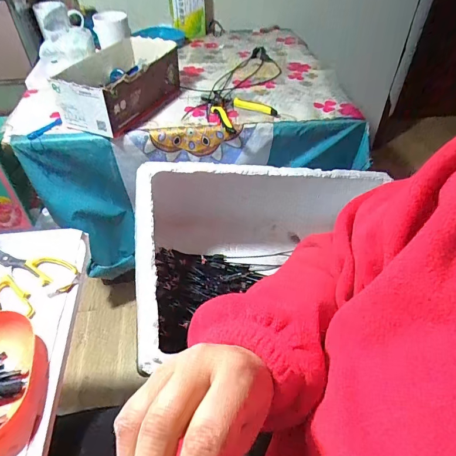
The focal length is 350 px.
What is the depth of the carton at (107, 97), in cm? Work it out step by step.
Edges: (61, 117), (177, 59)
Physical size ≈ 26.8 cm
Size in the image = √((177 − 61)² + (117 − 59)²) = 130 px
Depth = focal length × physical size / size in the image = 350 × 26.8 / 130 = 72.2 cm
